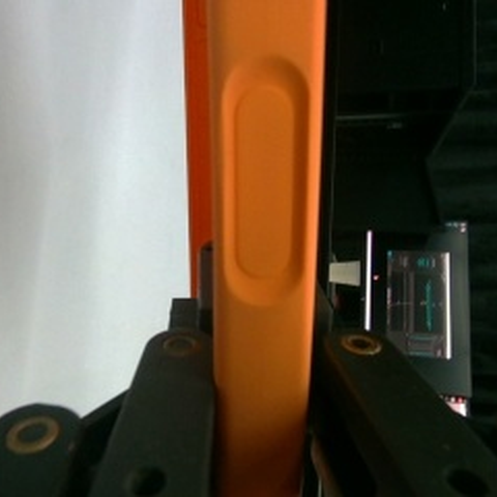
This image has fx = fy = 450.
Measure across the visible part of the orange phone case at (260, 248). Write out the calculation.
Real size ≈ 1.3 cm
Edge pixels: (216, 248), (315, 248)
Size in pixels = 315 - 216 = 99 px
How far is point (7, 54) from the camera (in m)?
0.166
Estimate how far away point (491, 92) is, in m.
2.028
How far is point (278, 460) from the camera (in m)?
0.067
